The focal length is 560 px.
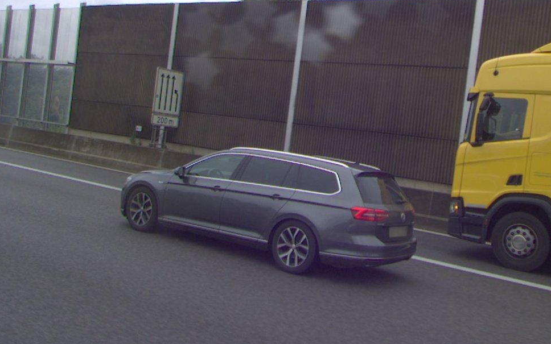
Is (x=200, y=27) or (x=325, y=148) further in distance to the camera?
(x=200, y=27)

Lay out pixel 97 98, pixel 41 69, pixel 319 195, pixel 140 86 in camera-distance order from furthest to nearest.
pixel 41 69, pixel 97 98, pixel 140 86, pixel 319 195

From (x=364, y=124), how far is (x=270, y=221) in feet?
34.8

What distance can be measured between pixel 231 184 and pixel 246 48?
13.2 meters

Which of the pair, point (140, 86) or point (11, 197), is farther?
point (140, 86)

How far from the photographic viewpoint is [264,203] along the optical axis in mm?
7244

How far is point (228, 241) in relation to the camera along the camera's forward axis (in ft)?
25.1

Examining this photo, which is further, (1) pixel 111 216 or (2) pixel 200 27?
(2) pixel 200 27

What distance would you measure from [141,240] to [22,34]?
24.6 m

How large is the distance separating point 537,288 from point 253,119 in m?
13.2

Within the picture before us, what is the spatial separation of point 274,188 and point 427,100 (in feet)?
33.2

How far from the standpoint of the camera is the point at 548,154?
896 cm

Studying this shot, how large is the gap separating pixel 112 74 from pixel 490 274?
19.5m

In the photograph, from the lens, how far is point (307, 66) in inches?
730

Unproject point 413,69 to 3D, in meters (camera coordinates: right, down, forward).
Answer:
(4.11, -2.95, 16.28)

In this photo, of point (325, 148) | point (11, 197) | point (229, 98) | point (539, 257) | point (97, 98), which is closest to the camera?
point (539, 257)

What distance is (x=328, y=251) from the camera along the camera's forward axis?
21.9 feet

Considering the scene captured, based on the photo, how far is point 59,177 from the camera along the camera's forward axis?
49.3 feet

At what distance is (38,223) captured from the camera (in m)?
8.36

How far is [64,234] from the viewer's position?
7.67 m

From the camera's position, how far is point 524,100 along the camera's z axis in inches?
365

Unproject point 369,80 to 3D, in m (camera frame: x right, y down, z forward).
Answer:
(2.93, -2.74, 17.16)

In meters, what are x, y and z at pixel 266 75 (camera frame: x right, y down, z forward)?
(-0.29, -3.21, 19.49)
